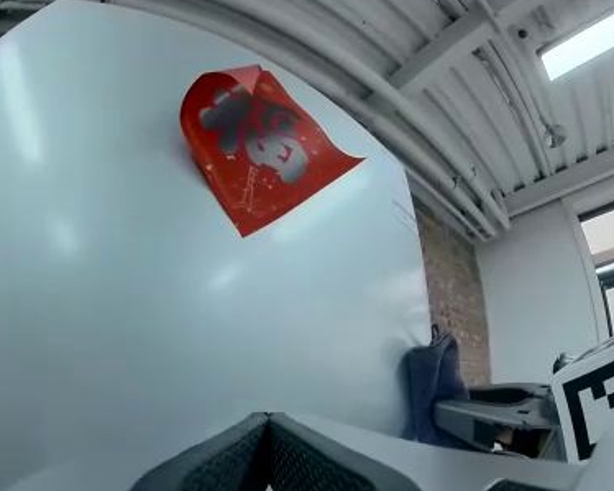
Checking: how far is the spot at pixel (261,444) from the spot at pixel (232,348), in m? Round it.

Close to 0.06 m.

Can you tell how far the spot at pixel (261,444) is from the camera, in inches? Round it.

3 in.

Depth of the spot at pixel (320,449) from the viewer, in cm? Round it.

Depth: 6 cm.

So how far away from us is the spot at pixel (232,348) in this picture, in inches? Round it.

5 in or so.

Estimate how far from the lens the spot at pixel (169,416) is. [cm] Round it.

Depth: 9 cm.

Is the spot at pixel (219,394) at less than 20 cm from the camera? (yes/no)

Yes.

